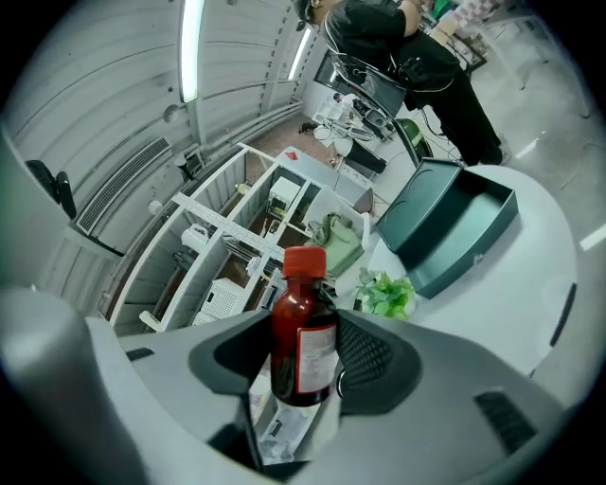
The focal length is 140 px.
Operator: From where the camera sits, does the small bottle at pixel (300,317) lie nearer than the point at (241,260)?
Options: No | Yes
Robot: Yes
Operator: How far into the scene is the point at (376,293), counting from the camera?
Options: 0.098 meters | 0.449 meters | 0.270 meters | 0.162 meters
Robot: 0.270 meters
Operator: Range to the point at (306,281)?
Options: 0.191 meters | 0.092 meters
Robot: 0.092 meters
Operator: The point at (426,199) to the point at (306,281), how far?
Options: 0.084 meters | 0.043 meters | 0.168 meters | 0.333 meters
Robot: 0.333 meters
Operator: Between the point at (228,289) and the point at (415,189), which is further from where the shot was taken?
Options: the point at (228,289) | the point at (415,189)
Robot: the point at (228,289)
